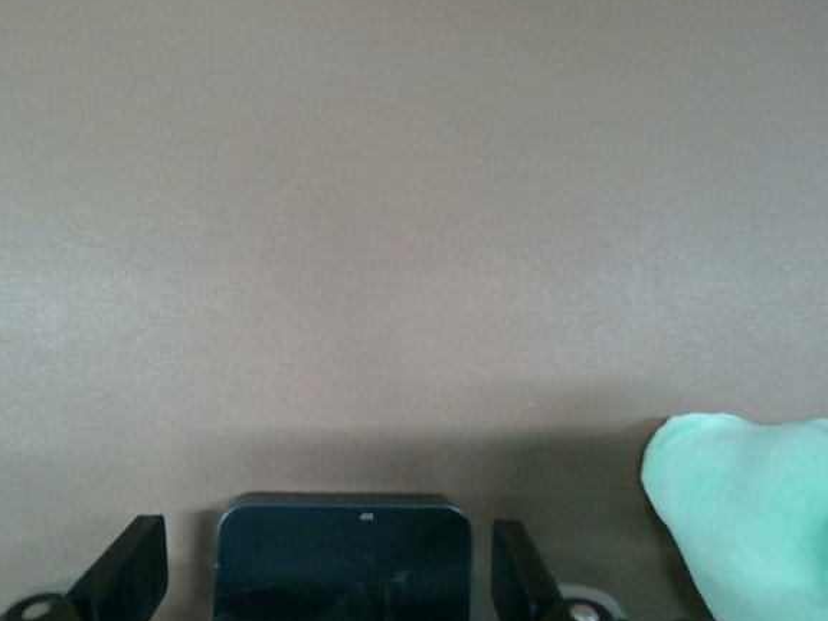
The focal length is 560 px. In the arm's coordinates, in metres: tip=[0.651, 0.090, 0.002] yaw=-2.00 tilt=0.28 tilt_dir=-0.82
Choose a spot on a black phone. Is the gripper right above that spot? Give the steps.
Black phone: pixel (343, 558)
Where the gripper would land: (334, 533)
Error right in the image ≈ 0.002 m
Error up in the image ≈ -0.007 m
Image right, in the arm's axes = (cos(yaw), sin(yaw)) = (cos(-2.00), sin(-2.00)) = (-0.416, -0.909)
Image up, in the arm's axes = (-sin(yaw), cos(yaw)) = (0.909, -0.416)
Move = error right × image right + error up × image up = 0.002 × (-0.416, -0.909) + (-0.007) × (0.909, -0.416) = (-0.007, 0.001) m
New position = tip + move = (0.651, 0.090) + (-0.007, 0.001) = (0.644, 0.091) m
Length of the move = √((-0.007)² + 0.001²) = 0.007 m
Lined up (within 0.02 m)? 0.007 < 0.02, so yes
